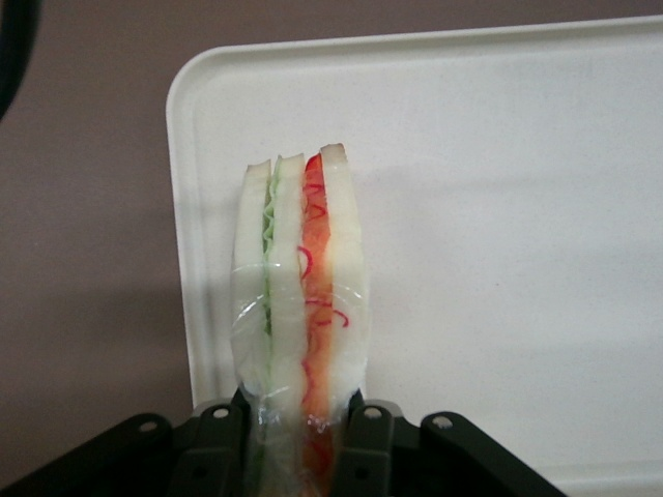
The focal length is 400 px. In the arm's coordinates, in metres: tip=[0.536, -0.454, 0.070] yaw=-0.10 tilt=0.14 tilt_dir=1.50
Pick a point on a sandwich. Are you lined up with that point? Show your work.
Sandwich: at (300, 311)
Spot straight below the gripper: (304, 382)
Error right in the image ≈ 0.001 m
Error up in the image ≈ 0.035 m
Image right, in the arm's axes = (cos(yaw), sin(yaw)) = (cos(-0.10), sin(-0.10)) = (0.995, -0.100)
Image up, in the arm's axes = (-sin(yaw), cos(yaw)) = (0.100, 0.995)
Move = error right * image right + error up * image up = 0.001 * (0.995, -0.100) + 0.035 * (0.100, 0.995) = (0.004, 0.035) m
Target = tip + move = (0.536, -0.454) + (0.004, 0.035) = (0.540, -0.419) m
Distance to move = sqrt(0.004^2 + 0.035^2) = 0.035 m
Lined up (within 0.02 m)? 0.035 >= 0.02, so no
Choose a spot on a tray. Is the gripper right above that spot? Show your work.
Tray: at (497, 238)
Spot straight below the gripper: (304, 382)
Error right in the image ≈ 0.105 m
Error up in the image ≈ 0.058 m
Image right, in the arm's axes = (cos(yaw), sin(yaw)) = (cos(-0.10), sin(-0.10)) = (0.995, -0.100)
Image up, in the arm's axes = (-sin(yaw), cos(yaw)) = (0.100, 0.995)
Move = error right * image right + error up * image up = 0.105 * (0.995, -0.100) + 0.058 * (0.100, 0.995) = (0.110, 0.047) m
Target = tip + move = (0.536, -0.454) + (0.110, 0.047) = (0.646, -0.407) m
Distance to move = sqrt(0.110^2 + 0.047^2) = 0.120 m
Lined up (within 0.02 m)? 0.120 >= 0.02, so no
